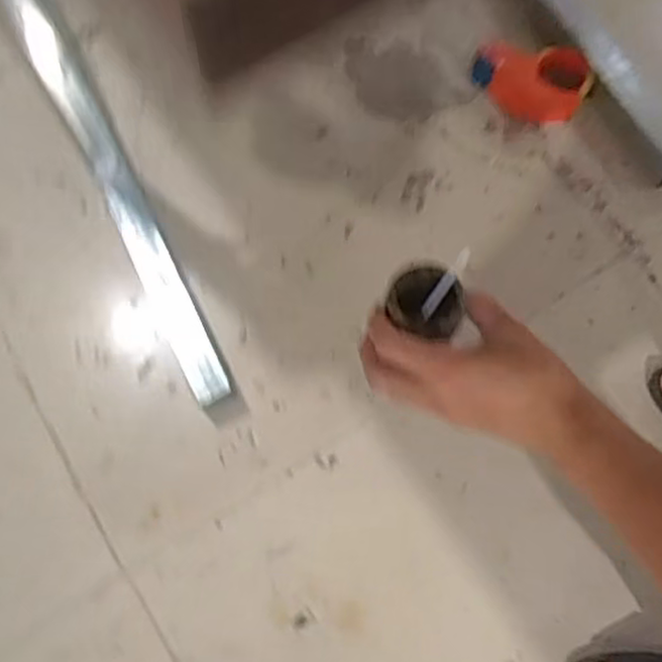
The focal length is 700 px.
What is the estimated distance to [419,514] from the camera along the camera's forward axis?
0.90 metres

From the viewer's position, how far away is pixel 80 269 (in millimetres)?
1031

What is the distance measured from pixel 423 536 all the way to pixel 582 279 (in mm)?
430

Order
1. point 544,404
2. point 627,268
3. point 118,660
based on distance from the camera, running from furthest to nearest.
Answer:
point 627,268
point 118,660
point 544,404

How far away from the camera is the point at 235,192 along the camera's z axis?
1.03 meters

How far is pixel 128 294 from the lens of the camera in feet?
3.37

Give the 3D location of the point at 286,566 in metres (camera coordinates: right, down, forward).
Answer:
(-0.057, 0.300, 0.886)

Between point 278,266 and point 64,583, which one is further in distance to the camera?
point 278,266

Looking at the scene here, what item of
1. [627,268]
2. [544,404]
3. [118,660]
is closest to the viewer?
[544,404]

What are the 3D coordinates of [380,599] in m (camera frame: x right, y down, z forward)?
(0.063, 0.337, 0.873)

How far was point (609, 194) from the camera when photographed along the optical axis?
1.04 metres

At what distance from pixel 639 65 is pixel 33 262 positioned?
38.27 inches

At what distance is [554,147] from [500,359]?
728 millimetres

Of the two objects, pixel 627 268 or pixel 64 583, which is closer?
pixel 64 583

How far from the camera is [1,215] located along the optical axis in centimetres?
104.0

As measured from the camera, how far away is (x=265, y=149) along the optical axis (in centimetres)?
103.2

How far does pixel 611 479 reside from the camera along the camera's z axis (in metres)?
0.38

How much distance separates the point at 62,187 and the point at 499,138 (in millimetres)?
673

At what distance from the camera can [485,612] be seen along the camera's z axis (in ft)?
2.82

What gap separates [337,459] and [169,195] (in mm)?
441

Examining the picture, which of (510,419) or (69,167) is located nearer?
(510,419)

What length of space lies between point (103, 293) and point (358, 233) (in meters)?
0.39

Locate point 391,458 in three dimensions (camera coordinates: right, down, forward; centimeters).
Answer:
(8.0, 17.0, 93.0)
